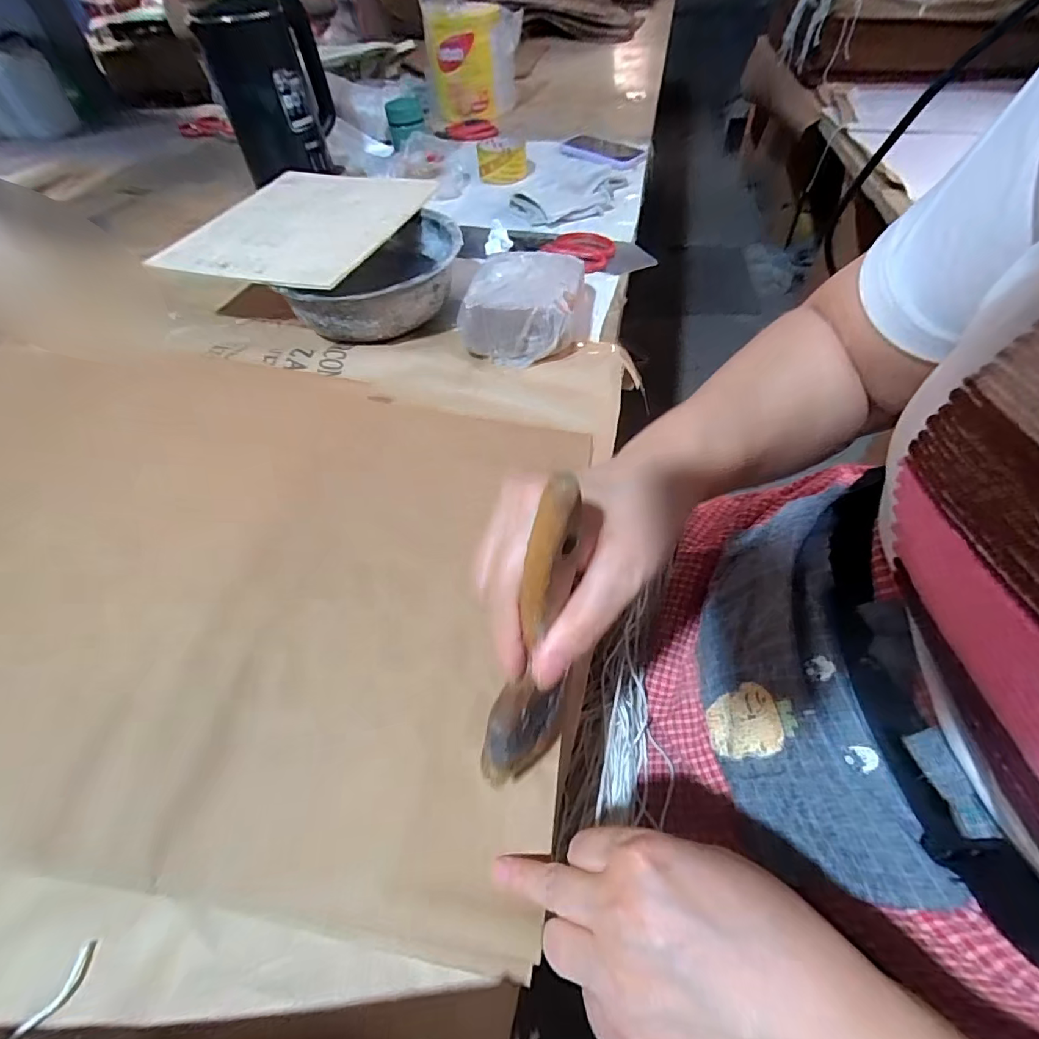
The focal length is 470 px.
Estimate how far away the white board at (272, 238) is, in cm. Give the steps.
Edge pixels: (145, 262), (437, 183)
Physical size ≈ 36.8 cm
Apparent size = √((437 − 145)² + (262 − 183)²) = 302 px
Distance = focal length × physical size / apparent size = 470 × 36.8 / 302 = 57.3 cm
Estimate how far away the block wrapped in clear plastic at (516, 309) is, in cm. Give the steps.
Edge pixels: (466, 291), (590, 290)
Physical size ≈ 13.7 cm
Apparent size = √((590 − 466)² + (291 − 290)²) = 124 px
Distance = focal length × physical size / apparent size = 470 × 13.7 / 124 = 51.9 cm
